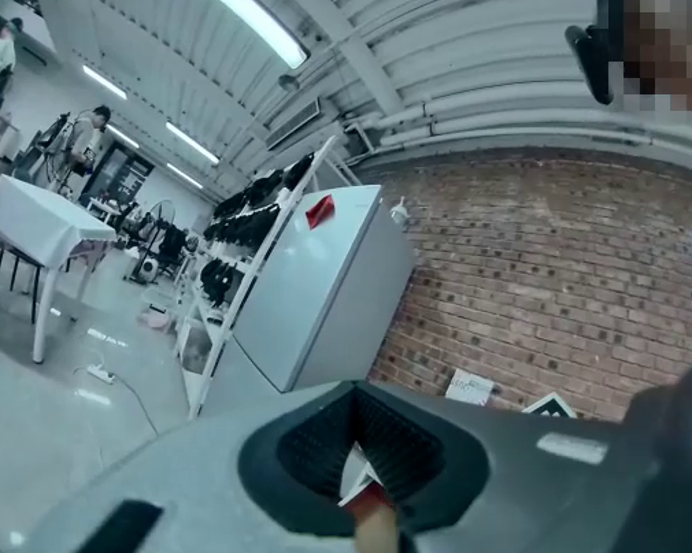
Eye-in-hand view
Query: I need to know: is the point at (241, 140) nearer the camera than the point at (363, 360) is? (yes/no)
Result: No.
